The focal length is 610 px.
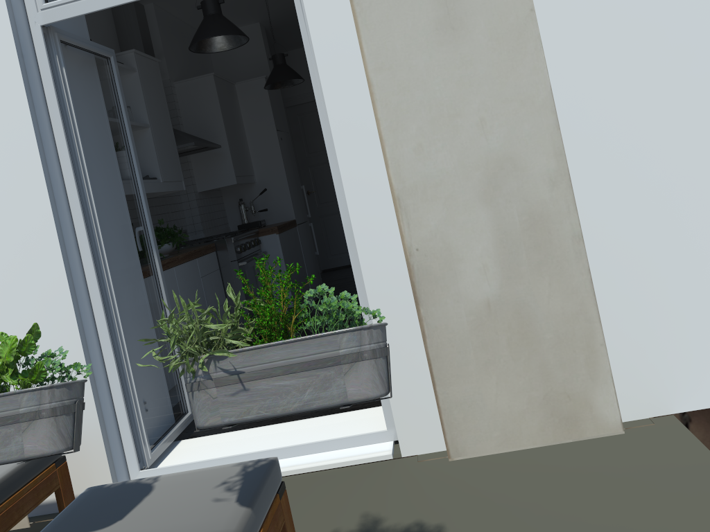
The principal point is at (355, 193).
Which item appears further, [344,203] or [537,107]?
[344,203]

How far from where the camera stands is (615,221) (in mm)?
2269

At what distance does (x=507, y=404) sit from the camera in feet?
7.38

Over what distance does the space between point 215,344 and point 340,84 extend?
4.01 feet

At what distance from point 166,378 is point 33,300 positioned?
5576 millimetres

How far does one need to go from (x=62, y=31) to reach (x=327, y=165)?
5.82m

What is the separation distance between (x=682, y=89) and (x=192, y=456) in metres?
2.58

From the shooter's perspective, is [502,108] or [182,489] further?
[502,108]

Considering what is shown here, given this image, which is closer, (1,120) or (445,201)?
(445,201)

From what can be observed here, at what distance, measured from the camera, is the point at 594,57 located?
2.26 m

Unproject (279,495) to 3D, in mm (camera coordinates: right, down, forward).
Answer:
(-210, 837, 1688)

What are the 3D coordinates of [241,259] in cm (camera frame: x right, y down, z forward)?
(-90, 53, 487)

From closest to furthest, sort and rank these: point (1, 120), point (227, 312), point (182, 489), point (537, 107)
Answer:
point (227, 312) < point (182, 489) < point (537, 107) < point (1, 120)

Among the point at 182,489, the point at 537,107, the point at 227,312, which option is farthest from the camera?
the point at 537,107

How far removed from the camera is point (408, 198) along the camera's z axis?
7.42 feet

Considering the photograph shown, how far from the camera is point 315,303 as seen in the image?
20.4 feet

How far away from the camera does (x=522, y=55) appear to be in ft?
7.21

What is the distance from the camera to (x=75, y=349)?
99.8 inches

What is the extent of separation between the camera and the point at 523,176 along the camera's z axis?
2.21 metres

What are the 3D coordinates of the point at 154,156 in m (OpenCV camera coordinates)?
(-1.43, -0.27, 4.38)

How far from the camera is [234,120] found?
19.5ft

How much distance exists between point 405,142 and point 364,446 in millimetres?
1273

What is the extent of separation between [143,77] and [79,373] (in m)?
3.30
